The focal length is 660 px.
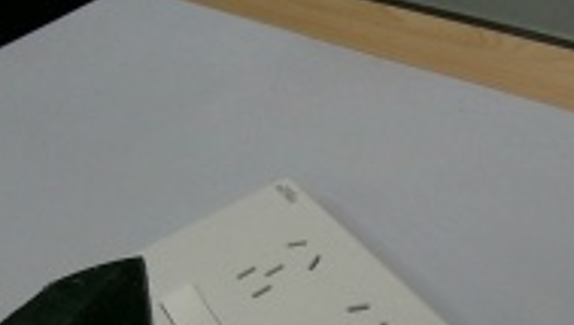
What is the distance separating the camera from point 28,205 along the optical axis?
0.368 metres

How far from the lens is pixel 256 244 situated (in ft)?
0.889

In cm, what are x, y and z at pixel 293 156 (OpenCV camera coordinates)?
(0.4, -0.3, 35.7)

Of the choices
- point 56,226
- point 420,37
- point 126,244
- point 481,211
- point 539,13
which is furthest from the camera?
point 539,13

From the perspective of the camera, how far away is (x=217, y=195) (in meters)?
0.343

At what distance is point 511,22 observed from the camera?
1468mm

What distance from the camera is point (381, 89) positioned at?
0.393 m

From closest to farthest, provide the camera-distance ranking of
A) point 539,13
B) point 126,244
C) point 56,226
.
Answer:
point 126,244 < point 56,226 < point 539,13

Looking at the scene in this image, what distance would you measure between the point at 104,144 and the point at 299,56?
5.19 inches

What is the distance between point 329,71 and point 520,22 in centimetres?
117.5

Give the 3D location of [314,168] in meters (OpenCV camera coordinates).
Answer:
(0.015, 0.003, 0.345)

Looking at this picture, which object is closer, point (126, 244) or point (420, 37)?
point (126, 244)

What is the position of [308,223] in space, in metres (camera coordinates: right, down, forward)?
(0.009, 0.025, 0.274)

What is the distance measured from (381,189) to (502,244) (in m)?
0.069

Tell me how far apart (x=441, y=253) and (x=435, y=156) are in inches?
2.74

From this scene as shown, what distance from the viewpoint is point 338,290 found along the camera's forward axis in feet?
0.792

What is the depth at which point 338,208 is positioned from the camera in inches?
12.48

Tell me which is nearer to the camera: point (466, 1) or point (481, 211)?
point (481, 211)

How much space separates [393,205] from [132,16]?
1.005 feet

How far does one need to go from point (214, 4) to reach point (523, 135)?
0.326 m

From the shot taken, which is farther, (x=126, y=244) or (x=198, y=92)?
(x=198, y=92)

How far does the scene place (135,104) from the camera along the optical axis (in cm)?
43.2

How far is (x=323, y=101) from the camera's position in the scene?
394 mm
